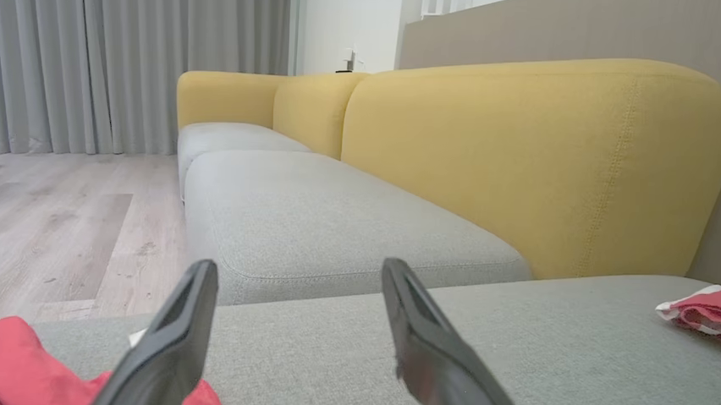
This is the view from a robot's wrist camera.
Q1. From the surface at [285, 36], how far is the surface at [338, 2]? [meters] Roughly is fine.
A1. roughly 1.2 meters

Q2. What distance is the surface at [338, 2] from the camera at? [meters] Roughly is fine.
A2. roughly 2.6 meters

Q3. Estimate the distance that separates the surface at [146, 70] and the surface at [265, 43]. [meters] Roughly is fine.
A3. roughly 1.0 meters

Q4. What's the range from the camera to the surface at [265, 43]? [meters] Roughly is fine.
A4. roughly 3.5 meters

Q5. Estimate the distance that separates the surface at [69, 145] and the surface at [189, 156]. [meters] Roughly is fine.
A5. roughly 2.1 meters

